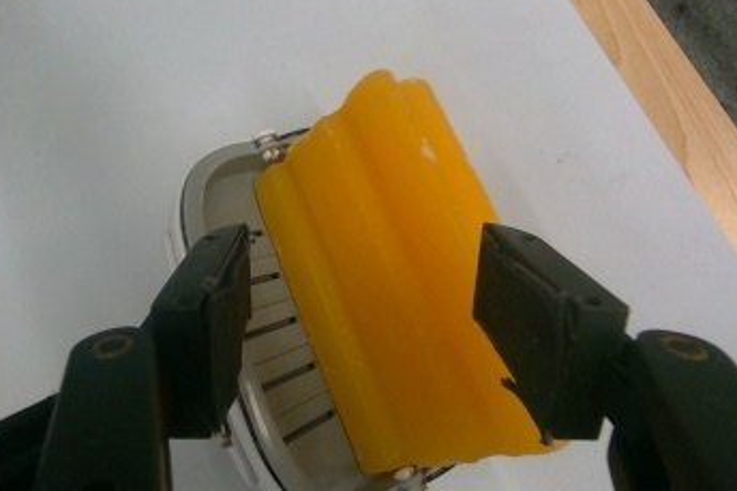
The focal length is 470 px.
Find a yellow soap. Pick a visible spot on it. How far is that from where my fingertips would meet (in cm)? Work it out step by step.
Where the fingertips would meet: pixel (361, 260), depth ≈ 11.2 cm
Yellow soap: pixel (378, 206), depth ≈ 14.8 cm
Ahead = object depth − fingertip depth = 14.8 − 11.2 = 3.6 cm
Right of the fingertips ≈ 0.8 cm
Down from the fingertips ≈ -1.5 cm
Straight-line distance = √(ahead² + right² + down²) = √(3.6² + 0.8² + (-1.5)²) = 4.0 cm
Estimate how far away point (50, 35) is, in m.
0.23
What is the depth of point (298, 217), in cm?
16.5
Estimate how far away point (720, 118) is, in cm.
24.8
